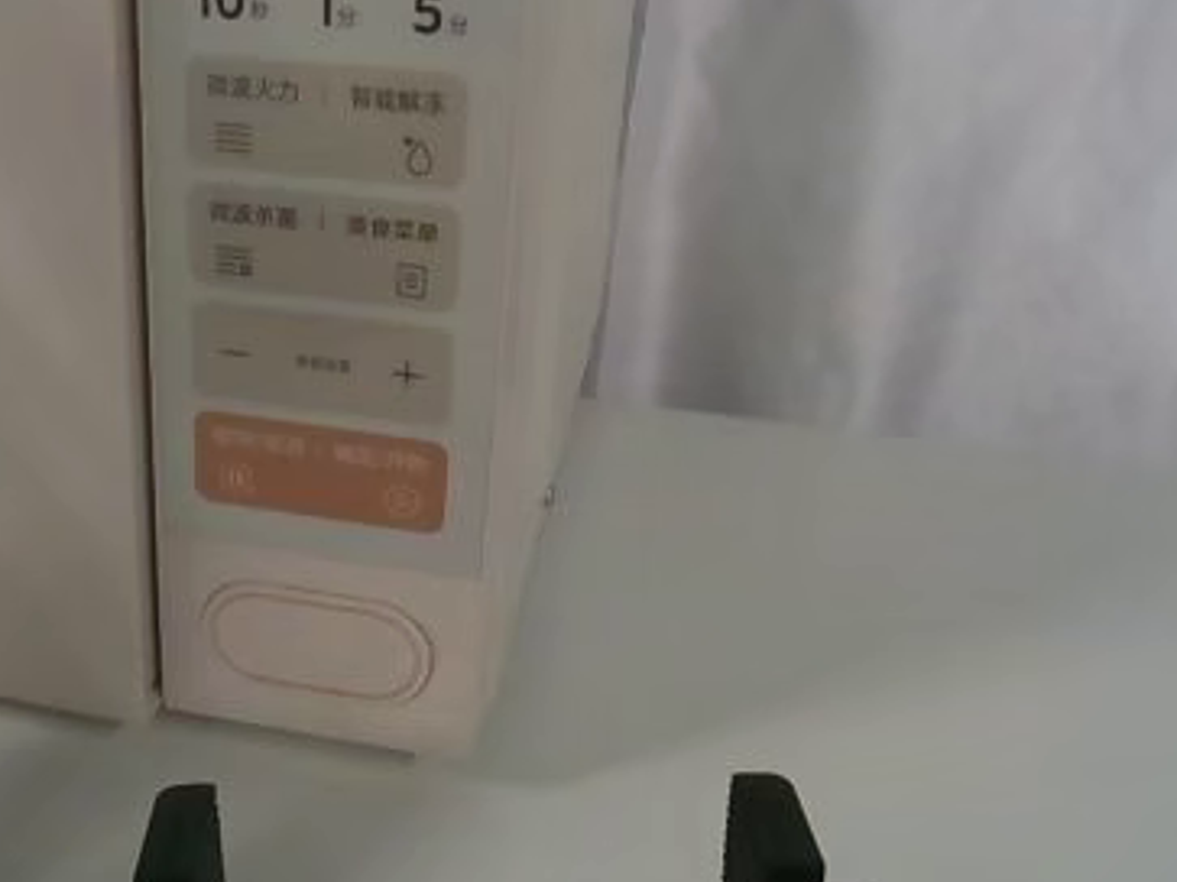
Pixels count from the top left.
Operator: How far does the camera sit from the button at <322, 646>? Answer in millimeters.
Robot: 309 millimeters.
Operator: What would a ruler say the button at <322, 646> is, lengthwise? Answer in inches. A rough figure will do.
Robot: 2 inches.
